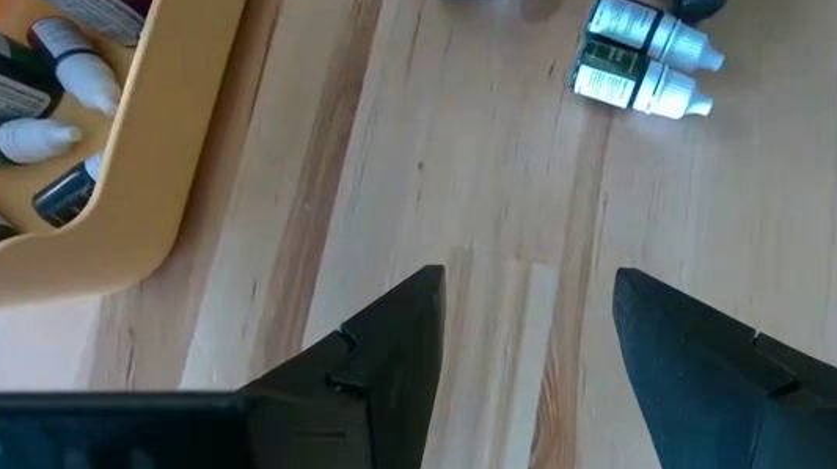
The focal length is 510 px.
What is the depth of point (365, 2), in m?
0.212
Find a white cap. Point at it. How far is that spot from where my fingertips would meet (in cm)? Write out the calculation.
Where the fingertips would meet: at (538, 293), depth ≈ 11.0 cm
White cap: at (33, 140), depth ≈ 19.7 cm
Ahead = object depth - fingertip depth = 19.7 - 11.0 = 8.7 cm
Right of the fingertips ≈ -18.9 cm
Down from the fingertips ≈ -4.4 cm
Distance = sqrt(ahead^2 + right^2 + down^2) = sqrt(8.7^2 + (-18.9)^2 + (-4.4)^2) = 21.3 cm
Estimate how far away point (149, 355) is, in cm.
19.3
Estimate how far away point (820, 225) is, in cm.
17.2
